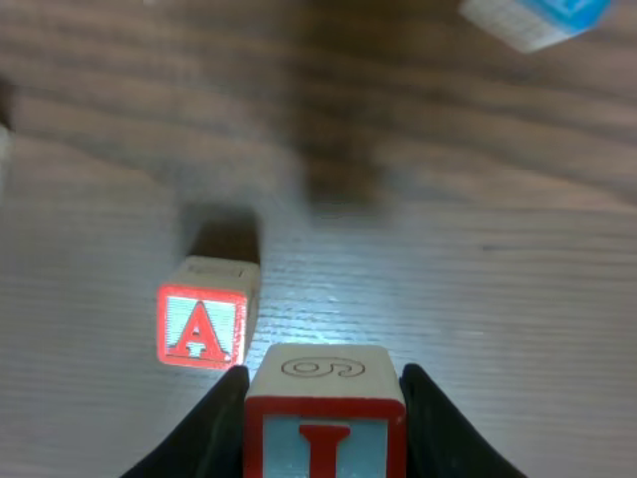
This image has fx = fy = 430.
The depth of point x=31, y=195 is 16 centimetres.
Measured from the camera, point x=459, y=197 is 16 centimetres away.
Ranking point x=185, y=376 and point x=422, y=86 by depth, the farther comes out as point x=185, y=376.
In the real scene, point x=136, y=90 and point x=185, y=376 are separated by 12 centimetres, point to point.
The camera sees point x=353, y=248 at a depth of 17 centimetres.
